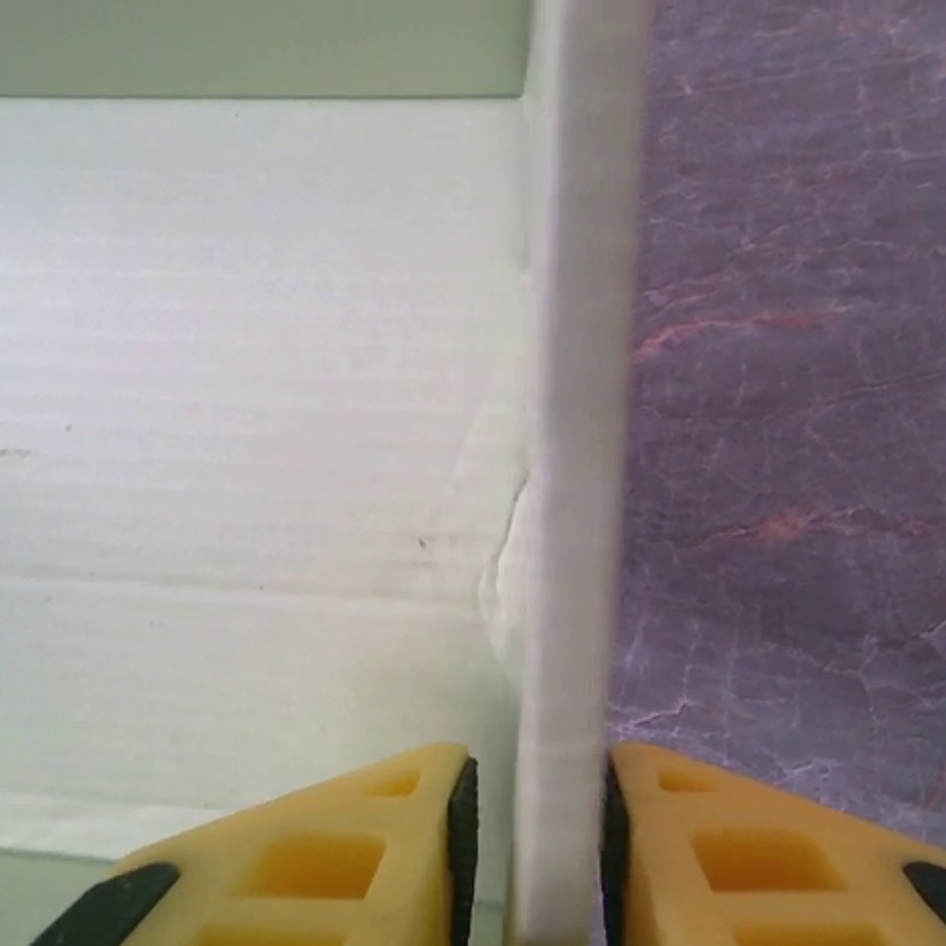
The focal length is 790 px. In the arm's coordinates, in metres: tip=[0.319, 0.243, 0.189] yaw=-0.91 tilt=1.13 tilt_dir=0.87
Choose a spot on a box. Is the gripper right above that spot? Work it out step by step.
Box: at (254, 379)
Going straight down, the gripper lands at: (781, 938)
Offset right in the image ≈ -0.063 m
Offset up in the image ≈ 0.085 m
Image right, in the arm's axes = (cos(yaw), sin(yaw)) = (cos(-0.91), sin(-0.91)) = (0.614, -0.790)
Image up, in the arm's axes = (-sin(yaw), cos(yaw)) = (0.790, 0.614)
Move = offset right × image right + offset up × image up = -0.063 × (0.614, -0.790) + 0.085 × (0.790, 0.614) = (0.028, 0.102) m
Goal = tip + move = (0.319, 0.243) + (0.028, 0.102) = (0.347, 0.345) m
Distance to move = √(0.028² + 0.102²) = 0.106 m
Lined up (within 0.02 m)? 0.106 ≥ 0.02, so no
